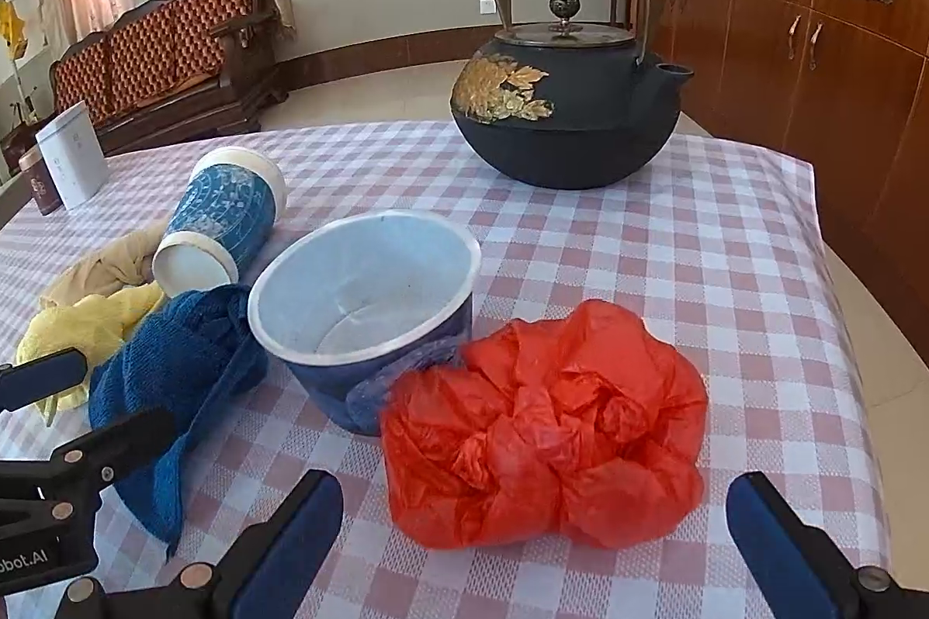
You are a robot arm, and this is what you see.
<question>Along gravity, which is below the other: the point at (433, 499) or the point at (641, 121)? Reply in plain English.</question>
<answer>It's the point at (433, 499).</answer>
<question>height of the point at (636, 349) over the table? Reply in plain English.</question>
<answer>It's 0.053 meters up.</answer>
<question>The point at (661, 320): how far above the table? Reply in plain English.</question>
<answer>Its height is 0.000 meters.</answer>
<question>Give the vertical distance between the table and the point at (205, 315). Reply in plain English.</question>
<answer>It's 0.037 meters up.</answer>
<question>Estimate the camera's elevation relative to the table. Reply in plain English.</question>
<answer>The camera is at 0.146 meters.</answer>
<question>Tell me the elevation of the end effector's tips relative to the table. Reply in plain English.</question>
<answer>I'd estimate 0.028 meters.</answer>
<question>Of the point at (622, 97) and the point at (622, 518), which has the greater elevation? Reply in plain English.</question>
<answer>It's the point at (622, 97).</answer>
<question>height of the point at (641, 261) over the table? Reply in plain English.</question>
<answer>It's 0.000 meters up.</answer>
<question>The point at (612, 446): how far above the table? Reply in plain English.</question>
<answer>It's 0.041 meters up.</answer>
